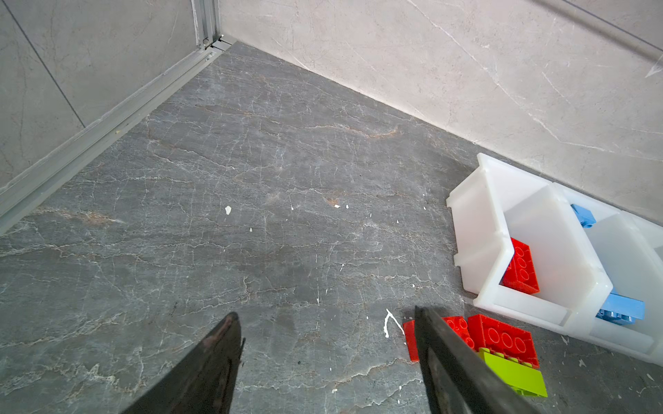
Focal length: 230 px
Query: With the least rotation, the arm should get the blue lego at (590, 223) off the edge of the image. Should the camera yaw right or left?
Result: Left.
Query: Are both of these false from the camera's view: 'the lime green plastic brick at (521, 377) is right of the gripper' and 'the gripper is left of the lime green plastic brick at (521, 377)'?
Result: No.
Query: Swiping the lime green plastic brick at (521, 377) away from the gripper: right or left, from the camera's view?
Result: Right.
